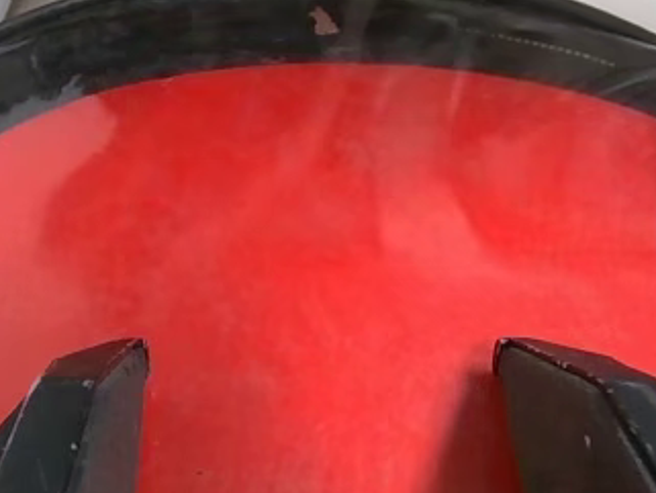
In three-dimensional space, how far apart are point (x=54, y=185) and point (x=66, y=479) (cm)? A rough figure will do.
The distance is about 8 centimetres.

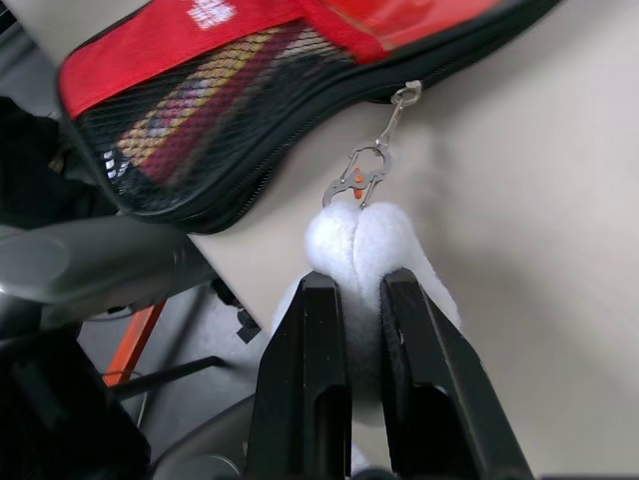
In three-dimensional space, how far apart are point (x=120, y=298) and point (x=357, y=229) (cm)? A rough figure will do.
The distance is about 37 centimetres.

